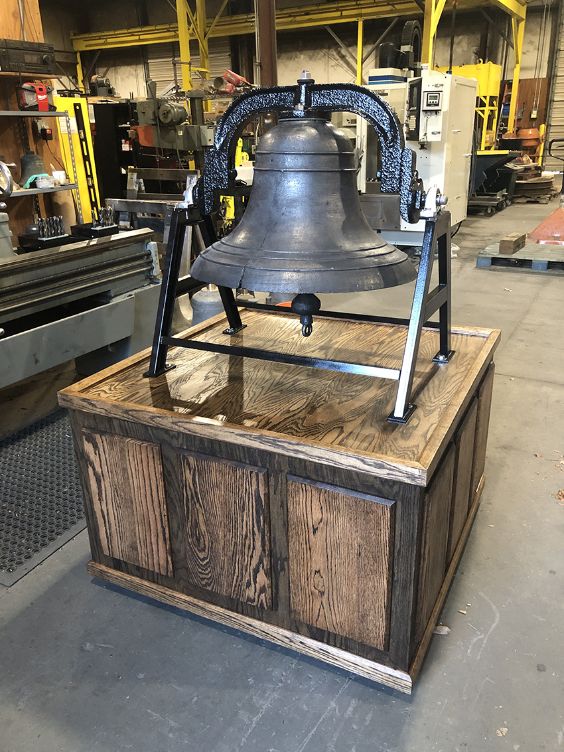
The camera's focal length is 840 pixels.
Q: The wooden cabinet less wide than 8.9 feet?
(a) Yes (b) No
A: (a) Yes
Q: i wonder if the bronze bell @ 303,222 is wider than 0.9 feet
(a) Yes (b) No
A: (a) Yes
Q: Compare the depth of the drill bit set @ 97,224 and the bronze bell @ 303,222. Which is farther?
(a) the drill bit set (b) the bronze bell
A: (a) the drill bit set
